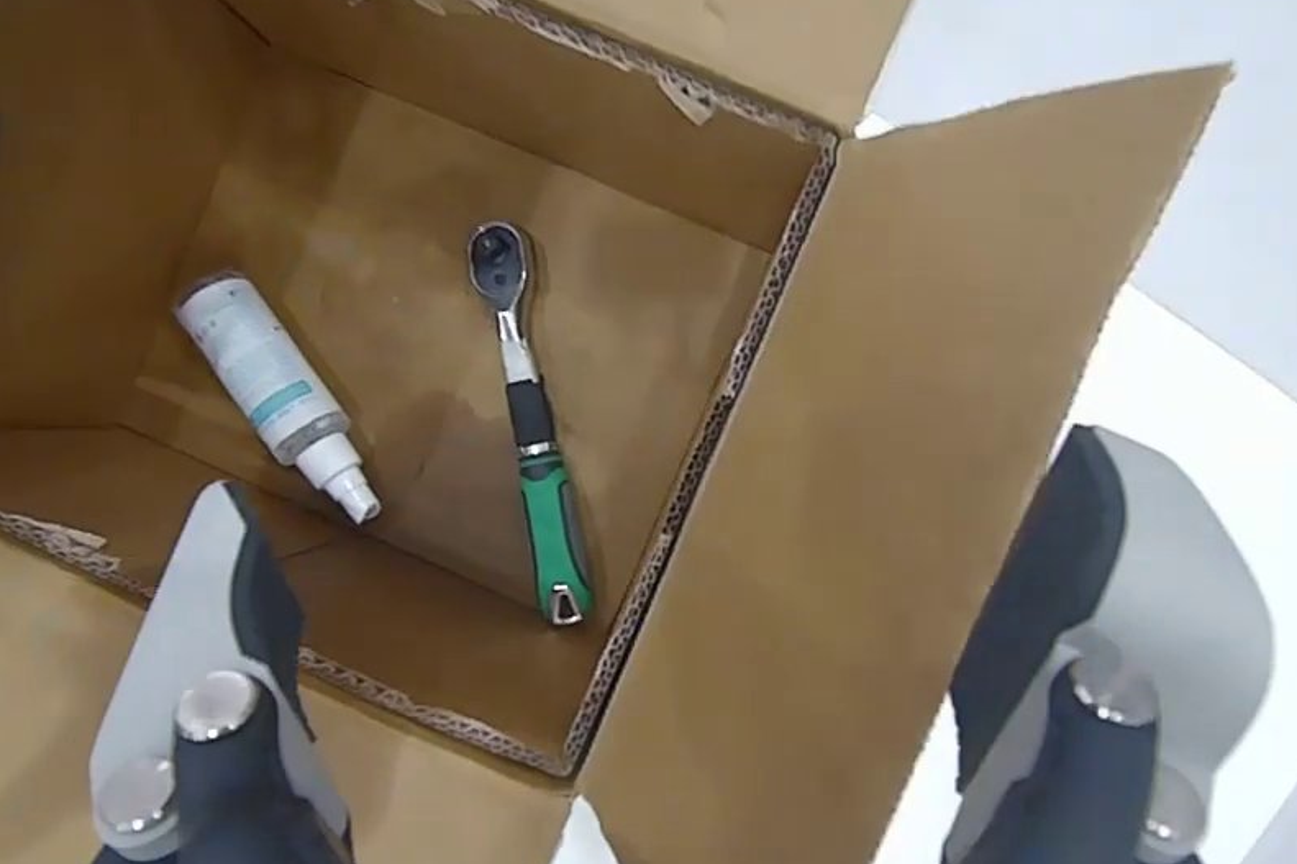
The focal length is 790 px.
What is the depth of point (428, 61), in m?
0.336
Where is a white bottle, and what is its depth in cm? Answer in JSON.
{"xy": [241, 338], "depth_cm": 36.5}
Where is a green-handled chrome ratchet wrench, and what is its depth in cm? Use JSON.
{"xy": [497, 248], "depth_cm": 38.8}
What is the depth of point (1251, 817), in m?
0.409
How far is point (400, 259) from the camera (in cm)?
41.1
